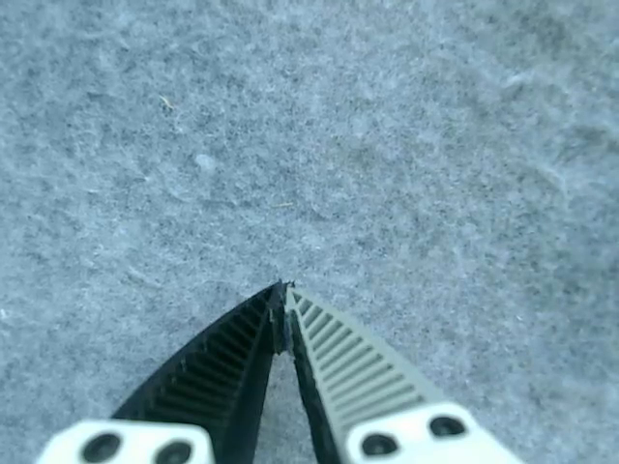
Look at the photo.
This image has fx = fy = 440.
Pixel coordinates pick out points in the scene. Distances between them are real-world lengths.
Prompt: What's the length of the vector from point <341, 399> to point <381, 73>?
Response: about 3.4 inches

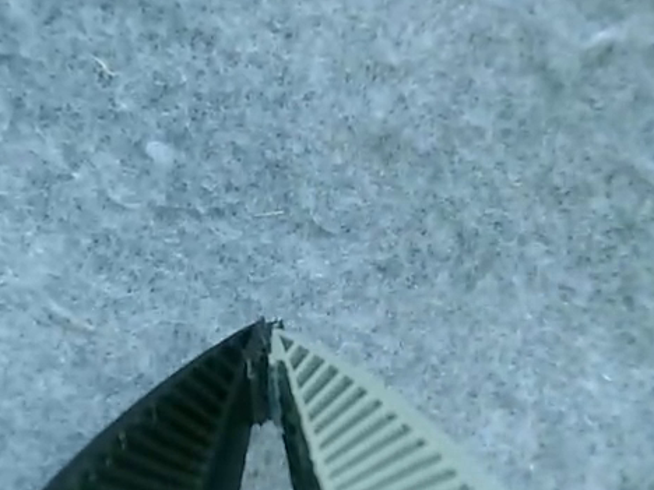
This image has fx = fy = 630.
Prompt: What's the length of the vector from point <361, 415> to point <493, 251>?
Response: about 2.1 inches

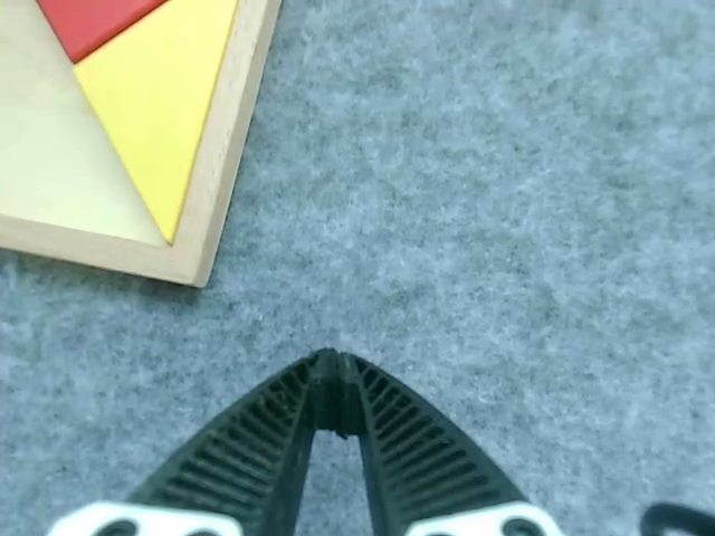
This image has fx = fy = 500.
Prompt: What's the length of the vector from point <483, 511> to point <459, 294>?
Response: about 2.7 inches

